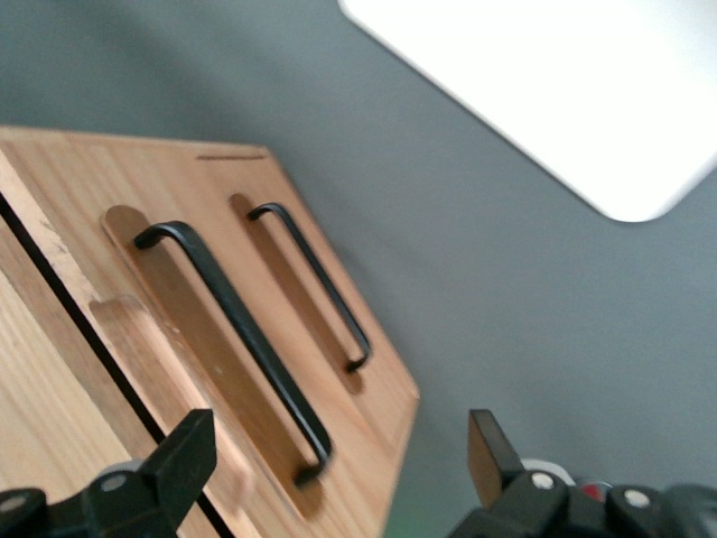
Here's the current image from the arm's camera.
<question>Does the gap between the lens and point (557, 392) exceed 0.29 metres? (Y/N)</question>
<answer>Y</answer>
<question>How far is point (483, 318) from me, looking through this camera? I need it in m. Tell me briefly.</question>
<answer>Depth: 0.477 metres.</answer>
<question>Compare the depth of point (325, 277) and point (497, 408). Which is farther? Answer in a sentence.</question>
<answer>Point (497, 408) is farther.</answer>
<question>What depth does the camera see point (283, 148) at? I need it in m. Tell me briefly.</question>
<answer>Maybe 0.493 metres.</answer>
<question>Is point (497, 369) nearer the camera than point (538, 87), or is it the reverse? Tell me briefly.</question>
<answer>Point (538, 87), it seems.</answer>
